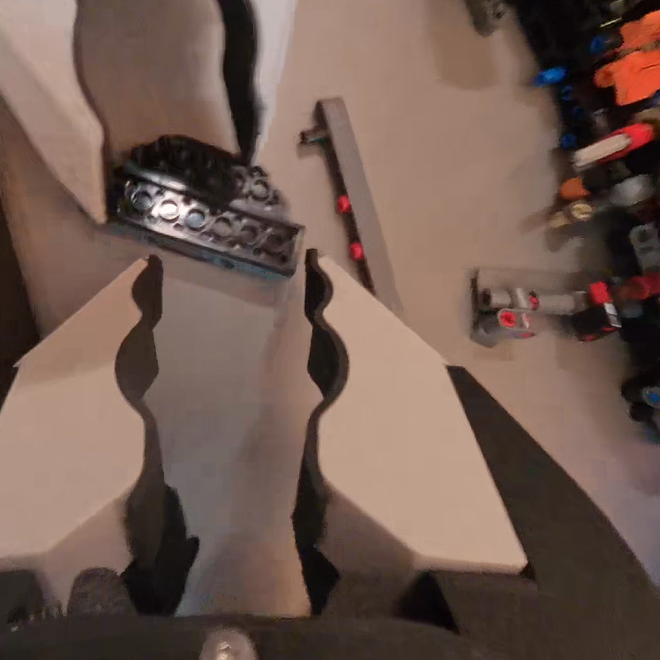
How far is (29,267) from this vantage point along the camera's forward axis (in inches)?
5.42

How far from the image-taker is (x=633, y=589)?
6.9cm

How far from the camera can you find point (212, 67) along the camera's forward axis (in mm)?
162

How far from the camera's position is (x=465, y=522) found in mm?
73

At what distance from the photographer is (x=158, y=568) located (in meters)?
0.143

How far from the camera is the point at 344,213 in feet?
0.574

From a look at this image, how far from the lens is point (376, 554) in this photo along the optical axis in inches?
2.77

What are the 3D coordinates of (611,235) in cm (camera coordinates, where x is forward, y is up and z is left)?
(21.0, 3.6, -9.9)

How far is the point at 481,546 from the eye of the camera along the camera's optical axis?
0.229 ft

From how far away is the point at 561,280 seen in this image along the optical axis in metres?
0.198

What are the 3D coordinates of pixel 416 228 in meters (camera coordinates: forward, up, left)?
(0.184, 0.036, -0.027)
